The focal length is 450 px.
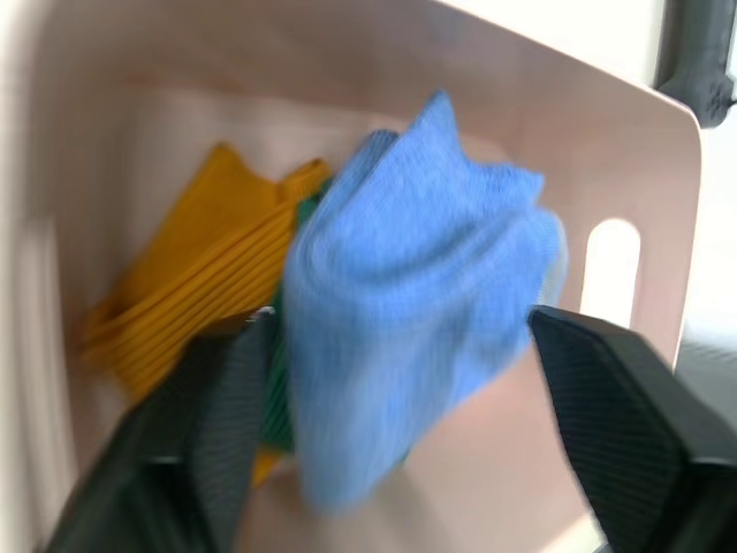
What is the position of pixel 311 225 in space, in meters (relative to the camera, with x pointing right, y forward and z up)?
(-0.014, 0.113, 0.012)

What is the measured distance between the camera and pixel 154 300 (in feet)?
0.397

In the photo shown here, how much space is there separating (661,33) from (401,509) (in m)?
0.388

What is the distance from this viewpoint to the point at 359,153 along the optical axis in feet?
0.401

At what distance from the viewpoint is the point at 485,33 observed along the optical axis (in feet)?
0.340

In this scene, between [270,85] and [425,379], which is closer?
[425,379]

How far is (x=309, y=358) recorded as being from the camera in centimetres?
10.7

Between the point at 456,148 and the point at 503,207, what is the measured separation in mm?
23

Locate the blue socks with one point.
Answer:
(403,288)

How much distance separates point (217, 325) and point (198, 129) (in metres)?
0.094

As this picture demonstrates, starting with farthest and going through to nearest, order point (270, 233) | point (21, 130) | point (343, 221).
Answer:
1. point (270, 233)
2. point (343, 221)
3. point (21, 130)

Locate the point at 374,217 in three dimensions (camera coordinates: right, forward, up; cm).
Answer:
(0.2, 11.1, 1.4)

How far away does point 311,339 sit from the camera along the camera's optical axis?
0.105 m

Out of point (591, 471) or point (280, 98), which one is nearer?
point (591, 471)

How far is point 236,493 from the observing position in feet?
0.238

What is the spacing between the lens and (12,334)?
0.067 m

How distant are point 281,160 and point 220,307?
7.0 cm

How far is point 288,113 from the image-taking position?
0.167 meters
